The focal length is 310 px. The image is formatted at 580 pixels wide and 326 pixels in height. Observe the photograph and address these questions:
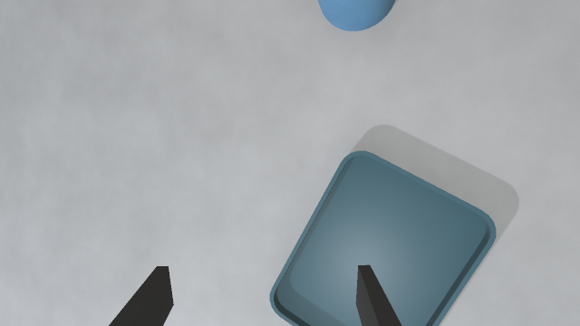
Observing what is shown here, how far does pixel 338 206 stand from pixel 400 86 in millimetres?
116

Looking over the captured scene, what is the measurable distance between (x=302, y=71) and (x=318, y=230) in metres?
0.147

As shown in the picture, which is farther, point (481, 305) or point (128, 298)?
point (128, 298)

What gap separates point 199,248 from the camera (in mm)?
318

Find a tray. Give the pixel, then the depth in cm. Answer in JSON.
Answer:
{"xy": [386, 235], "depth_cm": 26.6}

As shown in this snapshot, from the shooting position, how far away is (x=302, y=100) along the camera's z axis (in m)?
0.284

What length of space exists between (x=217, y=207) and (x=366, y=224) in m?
0.147

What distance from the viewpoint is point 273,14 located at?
288 millimetres

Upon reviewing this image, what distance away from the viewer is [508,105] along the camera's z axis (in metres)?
0.241

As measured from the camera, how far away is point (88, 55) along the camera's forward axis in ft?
1.136

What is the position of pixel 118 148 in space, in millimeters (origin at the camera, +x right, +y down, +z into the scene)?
(-190, -16, 340)

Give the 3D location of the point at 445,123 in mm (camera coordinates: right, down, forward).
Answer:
(128, -33, 253)

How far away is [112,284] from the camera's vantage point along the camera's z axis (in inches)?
13.75

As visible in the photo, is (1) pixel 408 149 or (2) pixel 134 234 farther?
(2) pixel 134 234

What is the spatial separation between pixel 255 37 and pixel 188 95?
9.0cm

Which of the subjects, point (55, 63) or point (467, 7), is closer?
point (467, 7)

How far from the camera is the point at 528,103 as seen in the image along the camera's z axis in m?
0.237

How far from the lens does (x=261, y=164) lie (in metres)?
0.297
